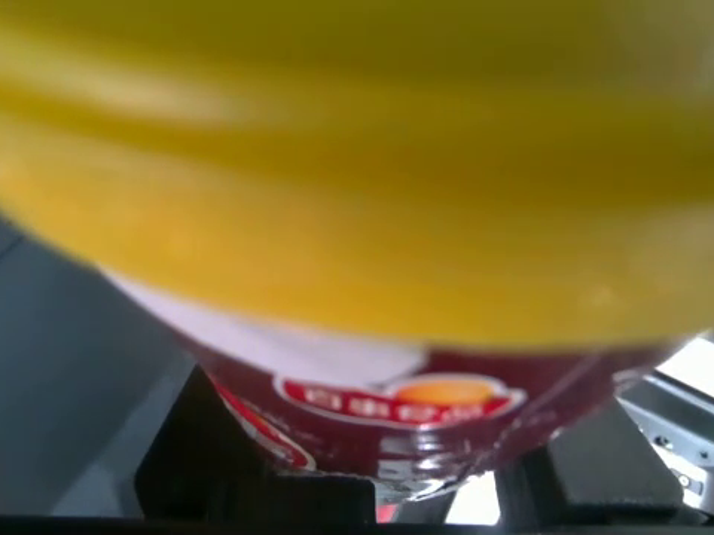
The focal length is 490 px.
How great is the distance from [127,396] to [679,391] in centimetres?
41.0

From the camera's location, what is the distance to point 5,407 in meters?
0.282

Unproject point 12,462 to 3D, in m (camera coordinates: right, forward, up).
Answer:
(-0.193, 0.267, -0.110)

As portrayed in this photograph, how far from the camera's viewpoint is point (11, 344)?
302 millimetres

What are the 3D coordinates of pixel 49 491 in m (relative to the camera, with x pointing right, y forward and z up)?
(-0.168, 0.261, -0.122)

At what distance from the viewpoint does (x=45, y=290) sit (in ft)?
1.057

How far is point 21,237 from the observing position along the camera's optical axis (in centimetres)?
33.9

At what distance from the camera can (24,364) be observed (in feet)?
0.969

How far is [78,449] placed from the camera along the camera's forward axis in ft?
0.895

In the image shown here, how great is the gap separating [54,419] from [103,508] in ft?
0.202

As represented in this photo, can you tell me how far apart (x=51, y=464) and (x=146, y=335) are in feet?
0.288

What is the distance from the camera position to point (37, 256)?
335 mm

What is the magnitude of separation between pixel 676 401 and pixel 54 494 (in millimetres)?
442

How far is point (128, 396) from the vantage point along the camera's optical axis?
291 mm

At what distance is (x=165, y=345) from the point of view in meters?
0.309

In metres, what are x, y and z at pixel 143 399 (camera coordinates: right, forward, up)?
(-0.128, 0.290, -0.079)
